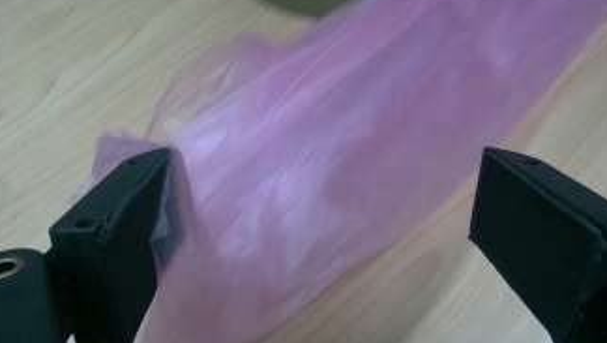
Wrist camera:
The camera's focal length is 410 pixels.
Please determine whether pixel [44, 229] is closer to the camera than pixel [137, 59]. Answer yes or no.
Yes
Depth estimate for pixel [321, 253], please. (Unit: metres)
0.167 m
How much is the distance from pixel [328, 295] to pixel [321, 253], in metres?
0.017 m
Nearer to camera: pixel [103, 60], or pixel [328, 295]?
Pixel [328, 295]
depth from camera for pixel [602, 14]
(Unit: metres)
0.229 m
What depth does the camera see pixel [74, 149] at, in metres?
0.209 m
